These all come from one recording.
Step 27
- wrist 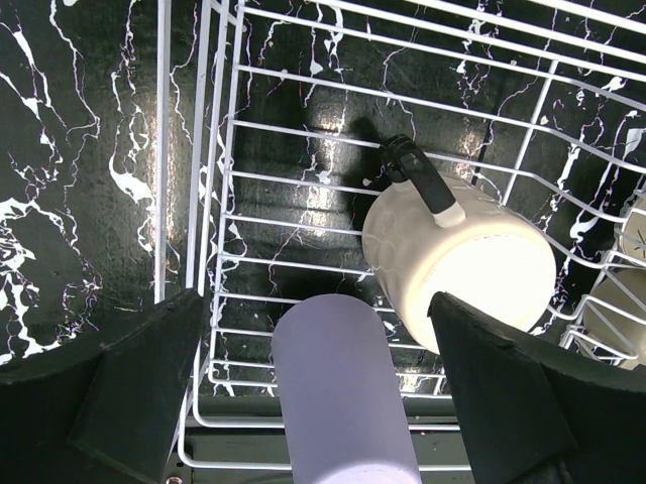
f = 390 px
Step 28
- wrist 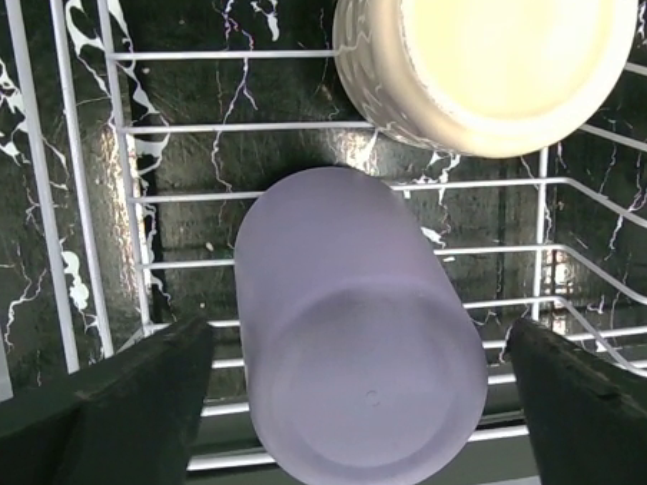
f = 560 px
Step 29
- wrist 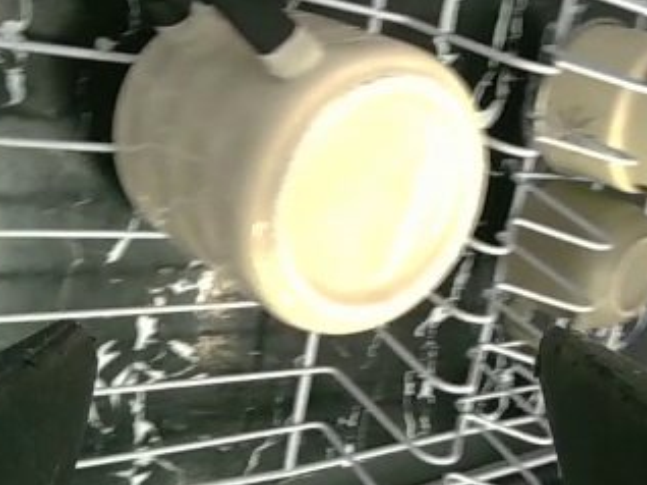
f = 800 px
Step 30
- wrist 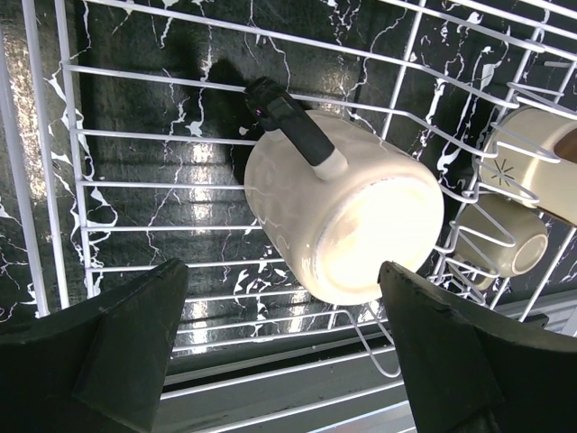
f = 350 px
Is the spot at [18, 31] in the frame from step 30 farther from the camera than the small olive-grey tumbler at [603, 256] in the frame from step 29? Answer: no
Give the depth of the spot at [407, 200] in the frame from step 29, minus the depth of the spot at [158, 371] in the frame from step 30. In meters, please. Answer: 0.105 m
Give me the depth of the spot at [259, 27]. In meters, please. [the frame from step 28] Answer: about 0.256 m
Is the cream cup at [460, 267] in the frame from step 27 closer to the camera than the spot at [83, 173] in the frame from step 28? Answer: yes
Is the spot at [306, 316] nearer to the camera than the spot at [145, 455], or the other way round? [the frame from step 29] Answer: the spot at [306, 316]
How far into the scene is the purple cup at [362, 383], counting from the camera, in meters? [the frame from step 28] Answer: about 0.133 m
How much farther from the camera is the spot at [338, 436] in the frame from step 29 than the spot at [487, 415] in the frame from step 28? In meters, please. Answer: 0.085 m
